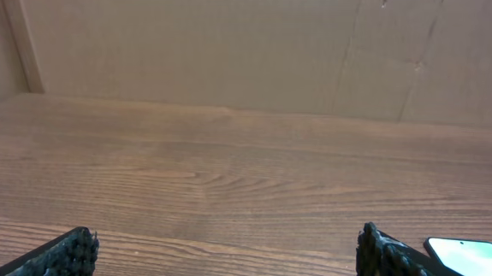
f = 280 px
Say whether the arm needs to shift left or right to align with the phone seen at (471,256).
It's right for the phone seen at (471,256).

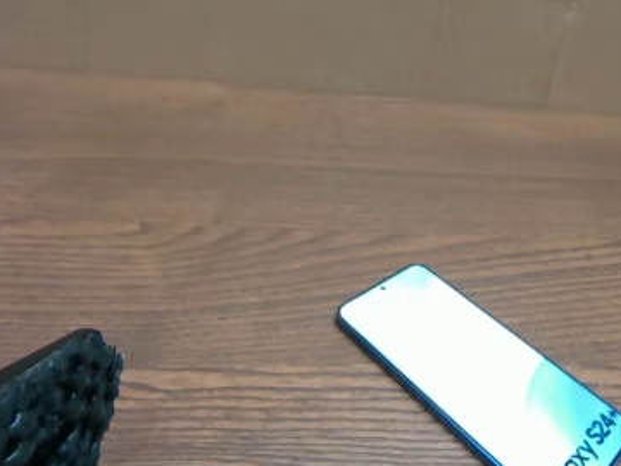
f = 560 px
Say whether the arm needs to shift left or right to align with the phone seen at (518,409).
It's right for the phone seen at (518,409).

